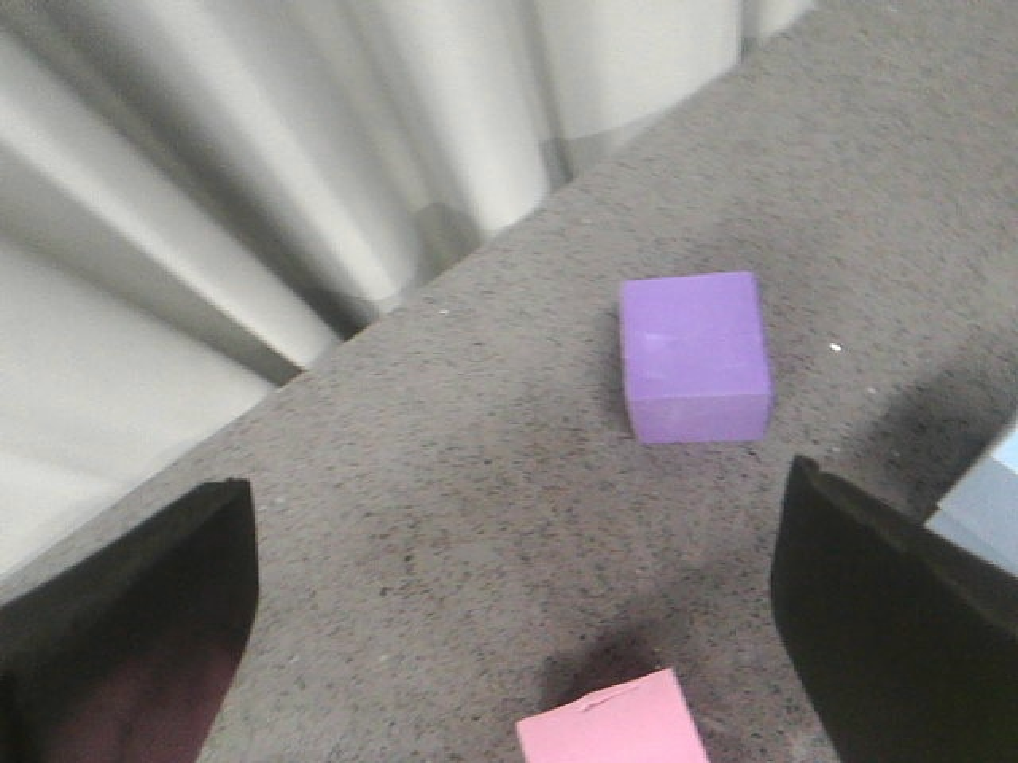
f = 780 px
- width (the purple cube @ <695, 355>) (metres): 0.060
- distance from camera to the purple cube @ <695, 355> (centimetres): 33.4
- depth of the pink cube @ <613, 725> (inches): 10.9
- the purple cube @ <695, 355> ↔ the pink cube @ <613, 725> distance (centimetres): 14.8
